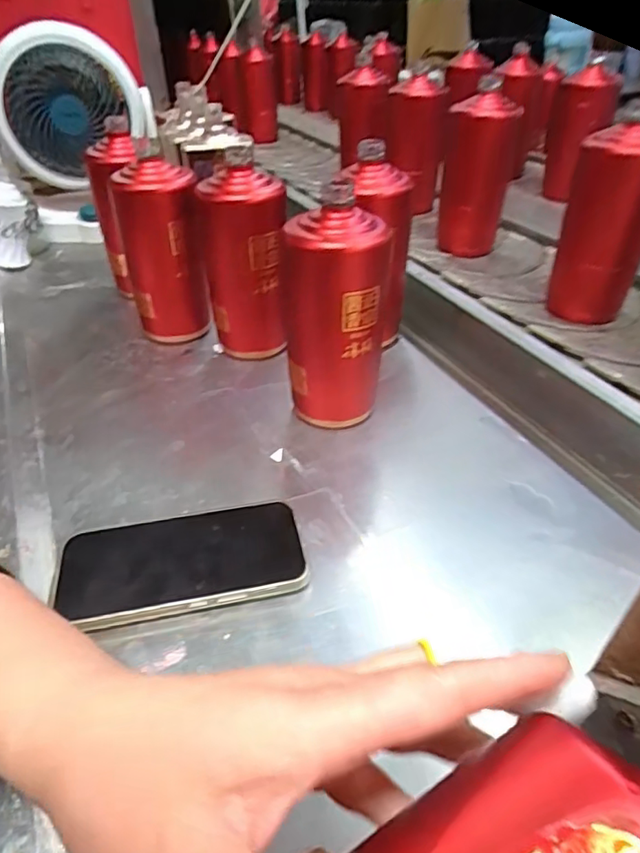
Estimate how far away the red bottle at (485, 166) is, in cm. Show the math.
Endpoints: (490, 75), (462, 258)
Real size ≈ 23.1 cm
Size in pixels = √((490 - 462)² + (258 - 75)²) = 185 px
Focal length ≈ 550 px
Distance = focal length × real size / size in pixels = 550 × 23.1 / 185 = 68.7 cm
